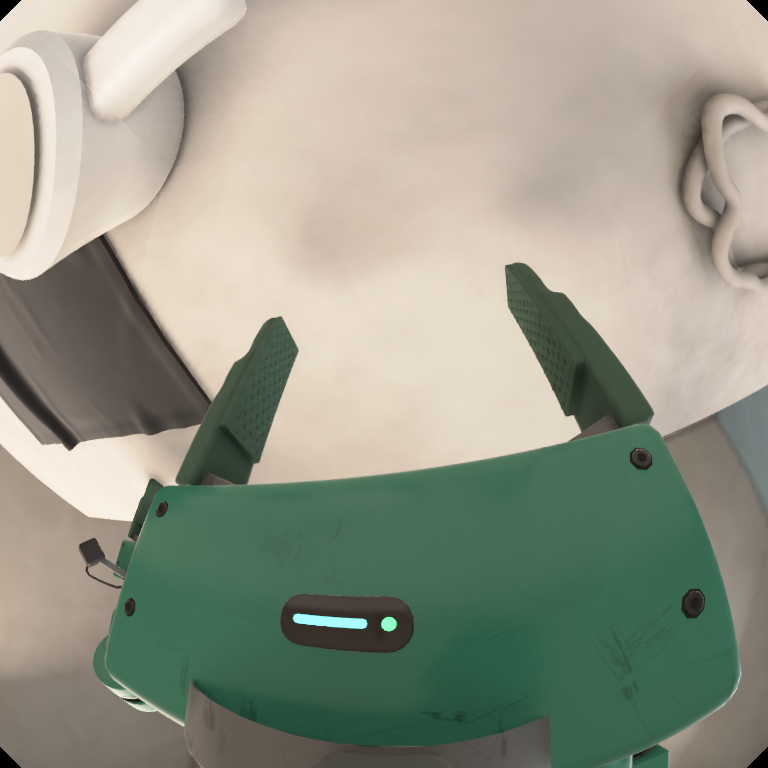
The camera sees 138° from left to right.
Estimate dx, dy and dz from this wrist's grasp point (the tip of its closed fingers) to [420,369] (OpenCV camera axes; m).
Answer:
(0.021, 0.025, 0.074)

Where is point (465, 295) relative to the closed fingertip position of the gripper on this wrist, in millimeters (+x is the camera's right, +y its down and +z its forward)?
(43, -17, 35)

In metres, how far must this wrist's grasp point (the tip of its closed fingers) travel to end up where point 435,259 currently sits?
0.04

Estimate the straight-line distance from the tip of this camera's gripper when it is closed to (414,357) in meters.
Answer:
0.07

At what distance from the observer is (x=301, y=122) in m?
0.11

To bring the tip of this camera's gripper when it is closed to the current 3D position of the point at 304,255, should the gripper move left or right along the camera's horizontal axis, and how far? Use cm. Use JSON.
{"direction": "left", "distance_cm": 4.8}

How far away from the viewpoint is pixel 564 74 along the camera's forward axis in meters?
0.08

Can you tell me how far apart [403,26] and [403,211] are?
99mm

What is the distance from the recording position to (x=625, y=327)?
0.612 feet

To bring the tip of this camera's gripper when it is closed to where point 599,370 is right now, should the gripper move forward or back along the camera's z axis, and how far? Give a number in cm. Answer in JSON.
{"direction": "back", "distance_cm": 7.4}

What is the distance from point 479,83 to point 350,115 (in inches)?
2.48

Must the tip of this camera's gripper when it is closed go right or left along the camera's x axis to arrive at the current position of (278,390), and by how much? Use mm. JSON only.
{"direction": "left", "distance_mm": 50}

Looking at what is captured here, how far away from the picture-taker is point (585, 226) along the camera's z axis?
141mm

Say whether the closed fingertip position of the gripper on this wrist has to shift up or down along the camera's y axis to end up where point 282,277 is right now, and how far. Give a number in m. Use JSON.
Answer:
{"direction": "up", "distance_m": 0.026}

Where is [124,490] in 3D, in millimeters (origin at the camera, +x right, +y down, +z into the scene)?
(-442, 181, 394)

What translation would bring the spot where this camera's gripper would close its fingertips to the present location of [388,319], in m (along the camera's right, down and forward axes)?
(-0.002, -0.004, 0.047)

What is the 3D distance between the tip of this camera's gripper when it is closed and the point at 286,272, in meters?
0.07

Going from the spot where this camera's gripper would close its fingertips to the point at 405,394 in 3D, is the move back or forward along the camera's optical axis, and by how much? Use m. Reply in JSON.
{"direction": "forward", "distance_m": 0.090}

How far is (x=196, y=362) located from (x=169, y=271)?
7.5 centimetres

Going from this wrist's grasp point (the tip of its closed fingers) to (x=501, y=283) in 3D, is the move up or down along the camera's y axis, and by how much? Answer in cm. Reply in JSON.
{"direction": "up", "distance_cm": 2.4}
